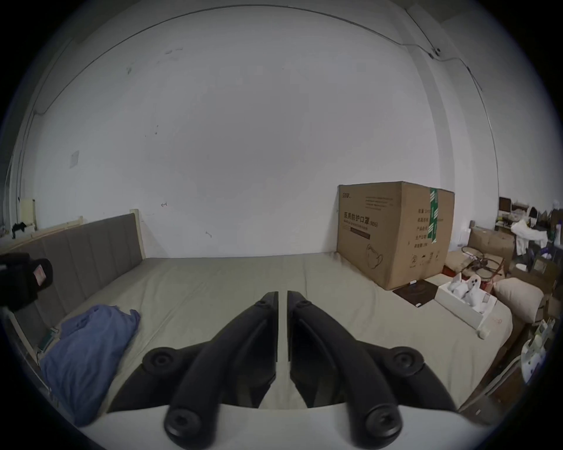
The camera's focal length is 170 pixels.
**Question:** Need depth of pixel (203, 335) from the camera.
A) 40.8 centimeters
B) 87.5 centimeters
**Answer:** A) 40.8 centimeters

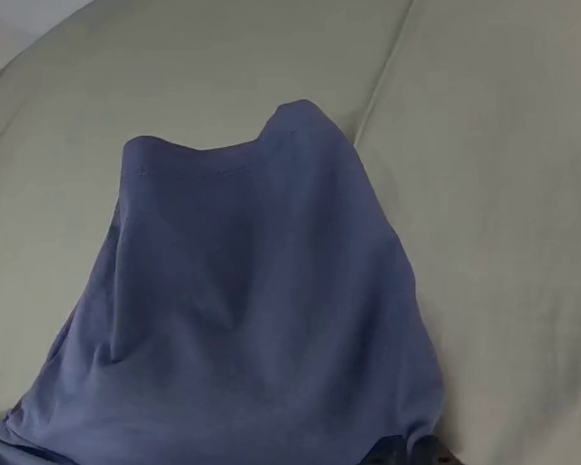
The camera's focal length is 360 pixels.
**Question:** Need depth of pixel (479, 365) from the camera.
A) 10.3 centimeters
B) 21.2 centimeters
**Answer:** A) 10.3 centimeters

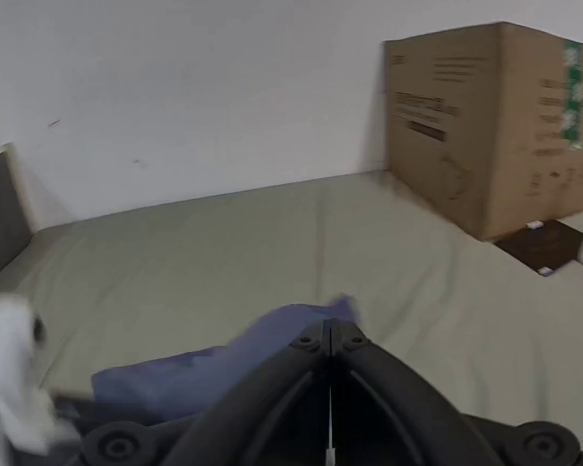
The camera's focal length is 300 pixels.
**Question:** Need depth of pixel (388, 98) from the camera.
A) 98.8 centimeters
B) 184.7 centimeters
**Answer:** A) 98.8 centimeters

